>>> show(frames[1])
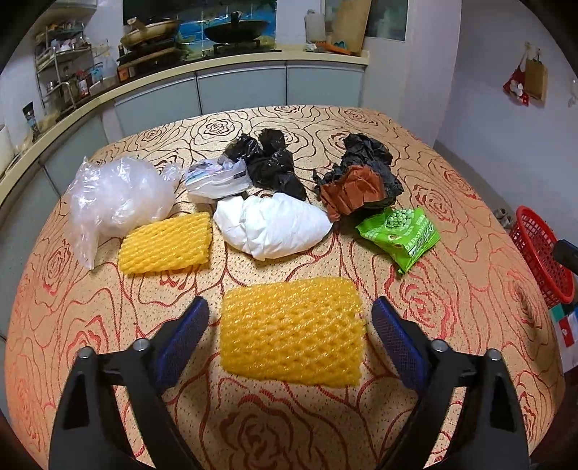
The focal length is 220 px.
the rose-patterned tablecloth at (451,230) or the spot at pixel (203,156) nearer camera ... the rose-patterned tablecloth at (451,230)
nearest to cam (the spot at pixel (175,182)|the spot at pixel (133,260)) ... the spot at pixel (133,260)
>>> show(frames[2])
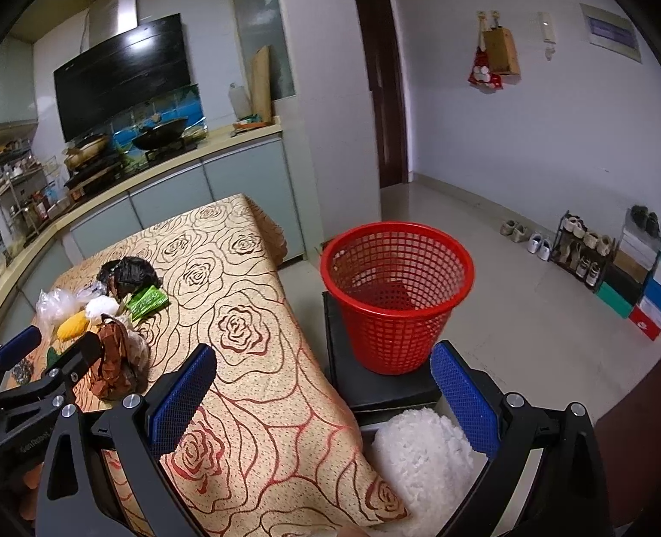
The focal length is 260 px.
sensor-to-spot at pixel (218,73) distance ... 1169 millimetres
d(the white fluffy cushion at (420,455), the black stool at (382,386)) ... 155 millimetres
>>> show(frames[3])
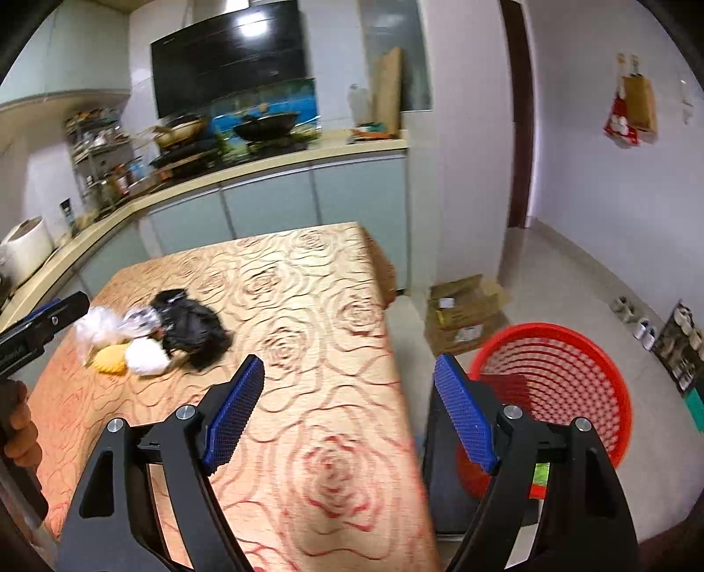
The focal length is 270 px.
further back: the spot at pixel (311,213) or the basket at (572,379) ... the spot at pixel (311,213)
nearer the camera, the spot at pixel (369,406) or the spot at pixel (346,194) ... the spot at pixel (369,406)
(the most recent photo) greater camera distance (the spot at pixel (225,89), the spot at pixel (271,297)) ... the spot at pixel (225,89)
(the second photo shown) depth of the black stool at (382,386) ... 383 millimetres
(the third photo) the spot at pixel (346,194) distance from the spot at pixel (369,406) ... 939 millimetres
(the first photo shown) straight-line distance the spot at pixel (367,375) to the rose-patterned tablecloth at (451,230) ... 164 millimetres
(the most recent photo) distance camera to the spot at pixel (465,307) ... 940 millimetres
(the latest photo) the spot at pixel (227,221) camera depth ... 990 millimetres
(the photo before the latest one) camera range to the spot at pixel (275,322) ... 270 millimetres
